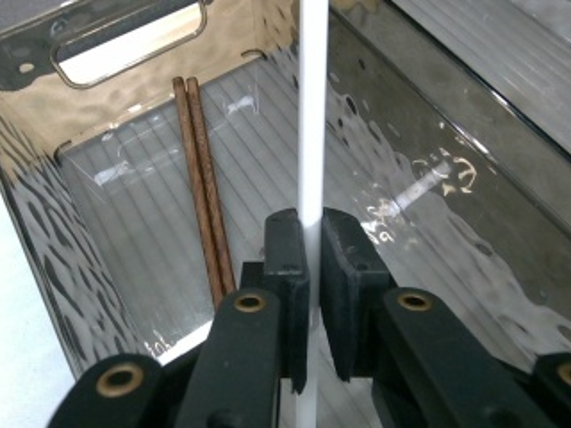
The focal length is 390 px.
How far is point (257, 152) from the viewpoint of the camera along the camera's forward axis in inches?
8.93

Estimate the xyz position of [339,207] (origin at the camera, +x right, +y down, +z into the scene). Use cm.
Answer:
(3.0, -0.3, 21.2)

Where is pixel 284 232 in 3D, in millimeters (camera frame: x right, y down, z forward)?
(0, 4, 90)

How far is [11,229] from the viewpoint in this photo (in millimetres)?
209

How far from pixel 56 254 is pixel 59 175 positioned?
0.095 metres

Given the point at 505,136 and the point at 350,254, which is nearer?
the point at 350,254

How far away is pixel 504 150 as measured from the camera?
15.8 centimetres

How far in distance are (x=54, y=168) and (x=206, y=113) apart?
93 millimetres

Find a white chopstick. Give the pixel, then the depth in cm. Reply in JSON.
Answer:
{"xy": [313, 107], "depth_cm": 8.6}

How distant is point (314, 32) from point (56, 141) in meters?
0.200

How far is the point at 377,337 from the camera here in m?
0.074

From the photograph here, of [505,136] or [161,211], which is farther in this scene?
[161,211]

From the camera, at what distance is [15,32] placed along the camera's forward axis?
17.1 centimetres

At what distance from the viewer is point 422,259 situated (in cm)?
20.0

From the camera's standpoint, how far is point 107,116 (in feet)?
0.762

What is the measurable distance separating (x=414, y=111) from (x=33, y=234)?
0.505ft

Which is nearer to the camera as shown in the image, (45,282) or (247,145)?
(45,282)

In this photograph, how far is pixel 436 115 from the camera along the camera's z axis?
153 mm
